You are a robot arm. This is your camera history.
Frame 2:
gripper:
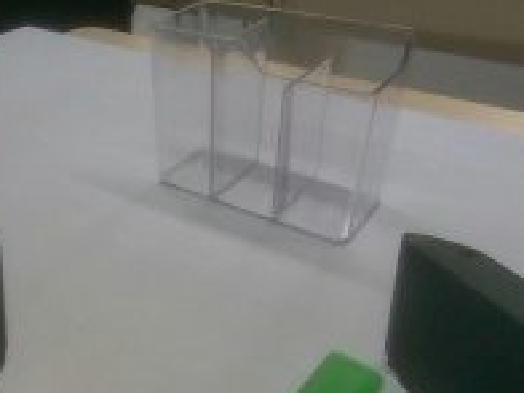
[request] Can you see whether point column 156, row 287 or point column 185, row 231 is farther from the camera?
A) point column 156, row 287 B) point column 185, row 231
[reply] B) point column 185, row 231
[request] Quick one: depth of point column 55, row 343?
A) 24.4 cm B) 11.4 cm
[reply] A) 24.4 cm
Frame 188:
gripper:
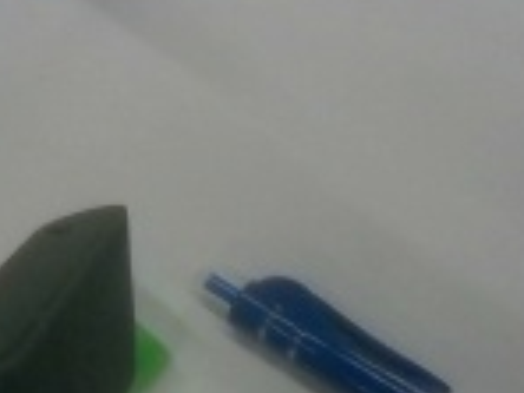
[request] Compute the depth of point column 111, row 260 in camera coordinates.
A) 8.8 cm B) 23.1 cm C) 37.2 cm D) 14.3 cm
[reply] A) 8.8 cm
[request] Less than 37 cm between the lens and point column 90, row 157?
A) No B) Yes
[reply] B) Yes
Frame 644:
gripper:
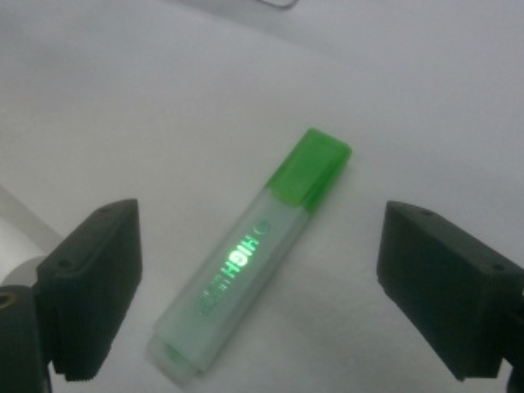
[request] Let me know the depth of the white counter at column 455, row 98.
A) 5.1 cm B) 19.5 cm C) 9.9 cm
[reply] B) 19.5 cm
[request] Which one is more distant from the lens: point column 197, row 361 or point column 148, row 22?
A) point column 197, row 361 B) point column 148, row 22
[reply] B) point column 148, row 22
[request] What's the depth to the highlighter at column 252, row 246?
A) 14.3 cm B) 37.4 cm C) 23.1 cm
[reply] A) 14.3 cm
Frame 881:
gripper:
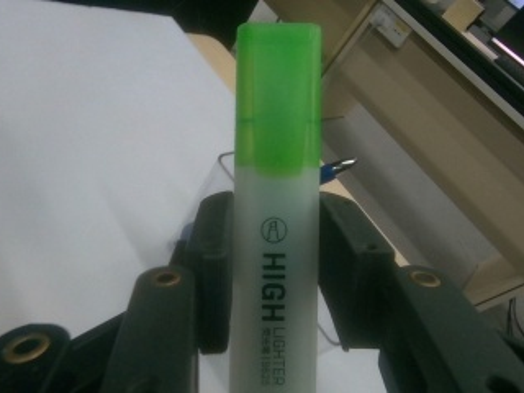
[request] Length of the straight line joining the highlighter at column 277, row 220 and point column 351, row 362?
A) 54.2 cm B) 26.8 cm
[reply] B) 26.8 cm
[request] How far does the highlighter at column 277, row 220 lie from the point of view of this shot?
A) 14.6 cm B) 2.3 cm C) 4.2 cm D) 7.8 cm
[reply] D) 7.8 cm
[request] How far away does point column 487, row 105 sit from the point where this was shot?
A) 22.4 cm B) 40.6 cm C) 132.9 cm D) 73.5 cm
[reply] C) 132.9 cm
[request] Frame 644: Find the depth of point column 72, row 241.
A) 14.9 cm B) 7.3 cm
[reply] B) 7.3 cm
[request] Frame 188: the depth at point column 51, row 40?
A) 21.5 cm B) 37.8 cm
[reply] A) 21.5 cm
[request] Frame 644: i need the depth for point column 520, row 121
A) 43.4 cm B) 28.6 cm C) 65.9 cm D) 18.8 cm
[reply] D) 18.8 cm
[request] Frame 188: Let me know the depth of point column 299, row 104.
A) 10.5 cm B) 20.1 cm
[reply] B) 20.1 cm
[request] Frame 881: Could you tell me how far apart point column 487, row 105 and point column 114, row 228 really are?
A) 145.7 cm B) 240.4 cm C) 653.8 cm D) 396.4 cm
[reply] A) 145.7 cm
